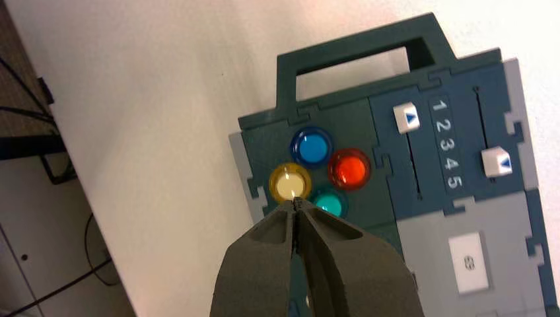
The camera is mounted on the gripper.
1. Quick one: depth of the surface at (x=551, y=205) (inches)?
around 11.8in
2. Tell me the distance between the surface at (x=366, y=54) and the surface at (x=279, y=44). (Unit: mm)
around 110mm
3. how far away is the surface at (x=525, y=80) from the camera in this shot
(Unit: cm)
around 28.5cm
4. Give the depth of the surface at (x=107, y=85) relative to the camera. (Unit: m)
around 0.307m
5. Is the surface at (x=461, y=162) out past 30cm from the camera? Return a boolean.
false
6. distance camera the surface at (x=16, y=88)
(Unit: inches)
around 42.0in
